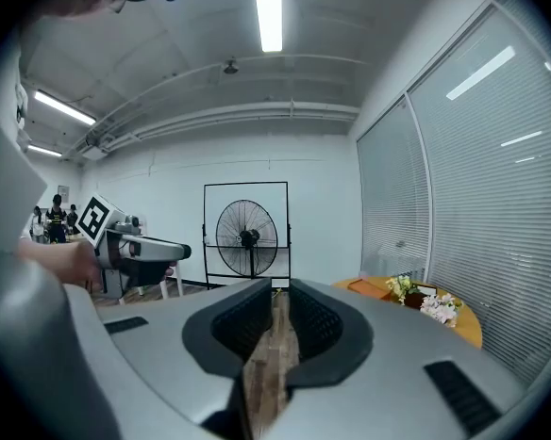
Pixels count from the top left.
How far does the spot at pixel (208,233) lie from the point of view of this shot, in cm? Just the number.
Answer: 206
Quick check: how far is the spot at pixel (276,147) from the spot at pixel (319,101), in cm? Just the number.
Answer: 112
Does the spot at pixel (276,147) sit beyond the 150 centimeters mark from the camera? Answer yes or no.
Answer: Yes.
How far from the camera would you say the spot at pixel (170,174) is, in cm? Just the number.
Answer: 238
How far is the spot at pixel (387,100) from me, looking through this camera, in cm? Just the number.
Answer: 99
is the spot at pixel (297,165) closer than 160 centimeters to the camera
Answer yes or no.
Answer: No.
